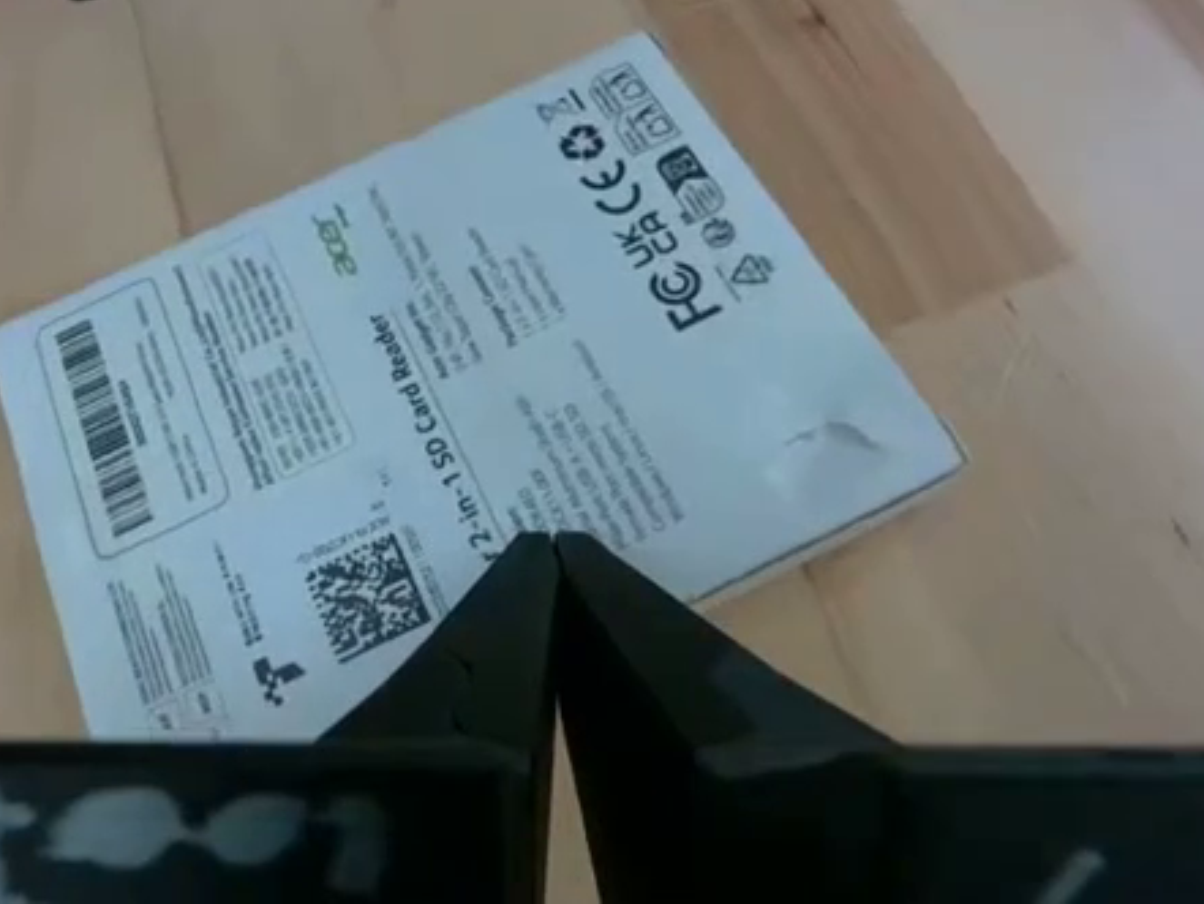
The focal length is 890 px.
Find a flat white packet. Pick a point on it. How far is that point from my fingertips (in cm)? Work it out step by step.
Where the fingertips would meet: pixel (564, 576), depth ≈ 11.0 cm
Flat white packet: pixel (453, 428), depth ≈ 11.5 cm
Ahead = object depth - fingertip depth = 11.5 - 11.0 = 0.5 cm
Right of the fingertips ≈ -1.4 cm
Down from the fingertips ≈ -1.8 cm
Total distance = √(ahead² + right² + down²) = √(0.5² + (-1.4)² + (-1.8)²) = 2.3 cm
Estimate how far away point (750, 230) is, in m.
0.121
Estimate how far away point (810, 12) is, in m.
0.138
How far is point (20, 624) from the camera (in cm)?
12.1
